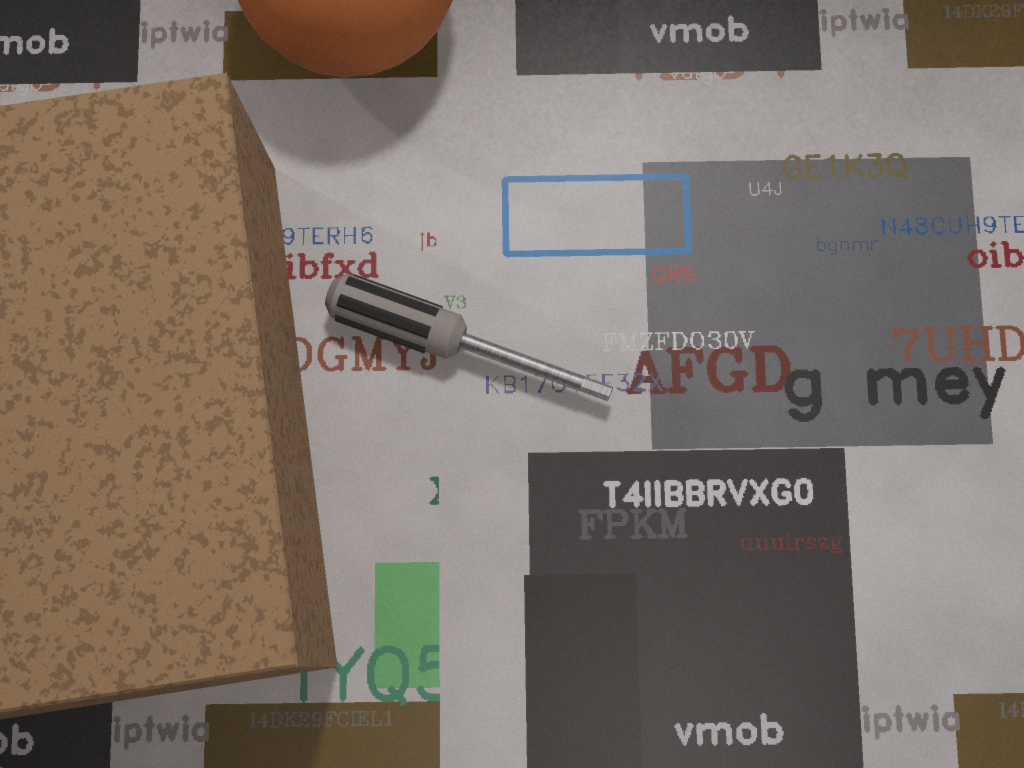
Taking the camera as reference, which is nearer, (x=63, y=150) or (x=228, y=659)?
(x=228, y=659)

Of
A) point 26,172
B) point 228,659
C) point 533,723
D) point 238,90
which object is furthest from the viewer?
point 238,90

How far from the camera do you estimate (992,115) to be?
0.494 meters

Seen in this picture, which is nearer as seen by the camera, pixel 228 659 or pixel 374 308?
pixel 228 659

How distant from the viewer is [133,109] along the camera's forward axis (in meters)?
0.411

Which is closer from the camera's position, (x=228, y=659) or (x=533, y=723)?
(x=228, y=659)

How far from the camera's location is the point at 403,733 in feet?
1.494

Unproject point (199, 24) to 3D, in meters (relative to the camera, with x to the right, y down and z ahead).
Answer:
(-0.110, -0.127, 0.504)

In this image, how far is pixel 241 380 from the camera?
1.297 feet

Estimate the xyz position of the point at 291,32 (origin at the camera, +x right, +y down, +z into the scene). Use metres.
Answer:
(-0.069, -0.111, 0.451)

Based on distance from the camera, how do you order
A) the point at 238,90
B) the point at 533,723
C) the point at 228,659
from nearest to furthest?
the point at 228,659 → the point at 533,723 → the point at 238,90

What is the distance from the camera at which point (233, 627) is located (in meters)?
0.382

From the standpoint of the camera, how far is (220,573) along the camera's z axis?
385 millimetres

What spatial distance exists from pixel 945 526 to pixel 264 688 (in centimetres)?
22.6

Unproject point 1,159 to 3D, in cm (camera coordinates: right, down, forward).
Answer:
(-14.6, -6.4, 40.9)

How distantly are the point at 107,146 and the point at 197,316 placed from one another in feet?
0.188

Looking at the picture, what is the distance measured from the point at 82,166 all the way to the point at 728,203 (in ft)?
0.696

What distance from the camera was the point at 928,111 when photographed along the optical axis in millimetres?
494

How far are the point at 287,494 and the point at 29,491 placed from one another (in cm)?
7.0

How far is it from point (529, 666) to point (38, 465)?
16.6 cm

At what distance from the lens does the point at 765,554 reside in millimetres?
465

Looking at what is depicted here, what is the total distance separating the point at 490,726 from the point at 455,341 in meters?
0.124

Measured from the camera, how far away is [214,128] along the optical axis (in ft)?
1.344
